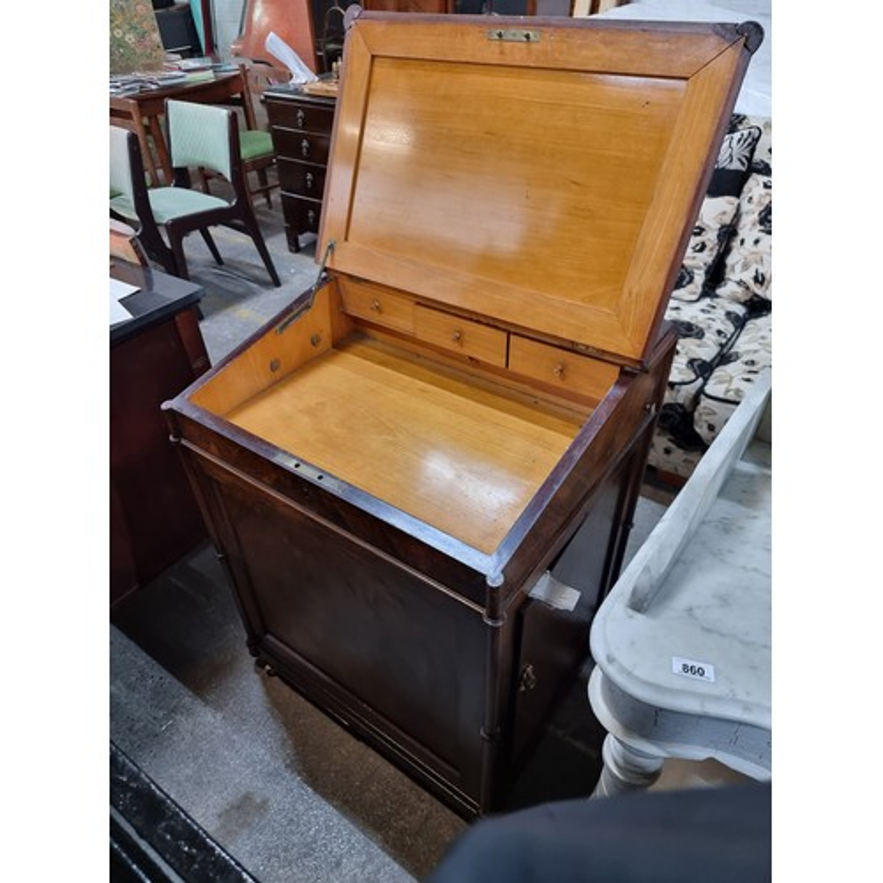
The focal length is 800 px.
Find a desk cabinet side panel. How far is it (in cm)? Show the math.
Position in the image: (361, 631)
Opposite edges: (198, 479), (484, 754)
Apparent size = √((484 − 198)² + (754 − 479)²) = 397 px
Physical size ≈ 61.7 cm
Depth = focal length × physical size ÷ apparent size = 800 × 61.7 ÷ 397 = 124.3 cm
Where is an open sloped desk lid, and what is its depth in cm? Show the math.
Position in the image: (528, 165)
Opposite edges: (331, 175), (716, 154)
Apparent size = √((716 − 331)² + (175 − 154)²) = 386 px
Physical size ≈ 52.5 cm
Depth = focal length × physical size ÷ apparent size = 800 × 52.5 ÷ 386 = 108.8 cm
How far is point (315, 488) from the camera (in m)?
1.044
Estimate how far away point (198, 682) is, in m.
1.639
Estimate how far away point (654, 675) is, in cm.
93.4
